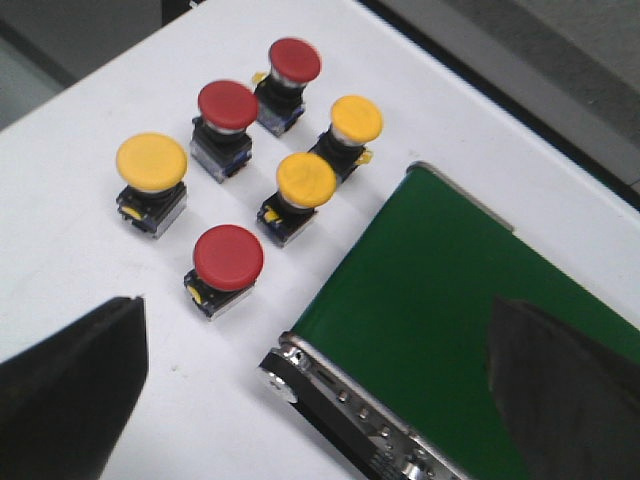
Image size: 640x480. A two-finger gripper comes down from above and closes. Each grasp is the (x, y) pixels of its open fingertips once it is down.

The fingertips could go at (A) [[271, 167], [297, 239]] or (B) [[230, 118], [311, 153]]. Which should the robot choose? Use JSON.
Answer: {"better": "A", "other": "misses"}

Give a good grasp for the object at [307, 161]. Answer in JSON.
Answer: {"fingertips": [[254, 181], [335, 221]]}

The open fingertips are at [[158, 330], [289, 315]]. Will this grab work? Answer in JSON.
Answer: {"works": false, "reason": "slips"}

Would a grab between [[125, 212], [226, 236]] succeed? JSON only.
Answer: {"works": false, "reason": "finger_hits_object"}

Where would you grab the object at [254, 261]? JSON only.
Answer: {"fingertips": [[173, 259], [272, 286]]}

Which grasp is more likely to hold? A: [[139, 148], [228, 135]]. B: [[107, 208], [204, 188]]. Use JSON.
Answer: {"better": "B", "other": "finger_hits_object"}

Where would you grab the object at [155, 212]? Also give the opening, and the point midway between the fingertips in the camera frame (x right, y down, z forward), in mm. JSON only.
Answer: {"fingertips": [[99, 187], [203, 184]], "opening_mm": 60, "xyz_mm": [-103, -20, 303]}

